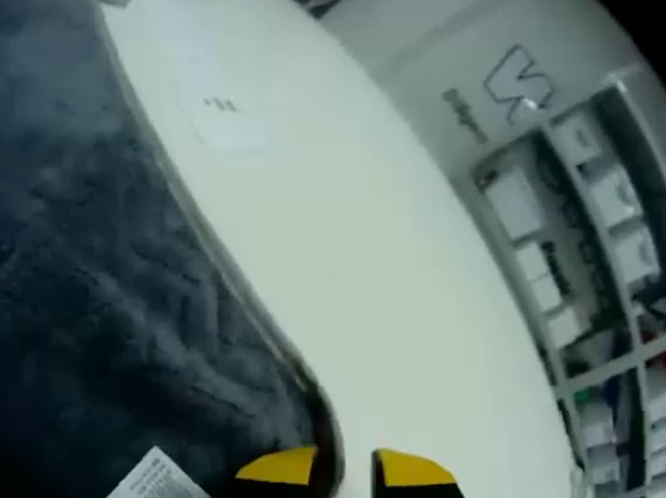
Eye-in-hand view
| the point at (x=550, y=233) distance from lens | 1.935 meters. |
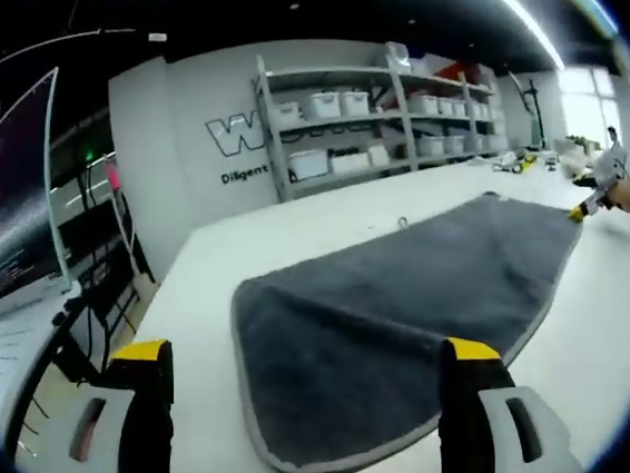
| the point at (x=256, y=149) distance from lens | 2.457 meters. |
